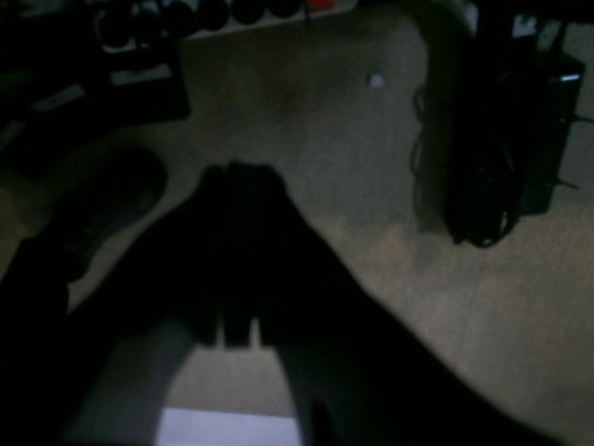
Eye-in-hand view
Operator: Tell me how far into the scene the surface at (195, 430) sits, measured from the camera.
Robot: about 94.7 cm
Operator: Can you measure the surface at (195, 430) to the surface at (416, 60)?
Robot: about 85.5 cm
Operator: Which of these two is further from the camera: the surface at (416, 60), the surface at (539, 221)?
Robot: the surface at (539, 221)
Operator: what is distance of the surface at (586, 164) to the camera
Robot: about 62.6 cm
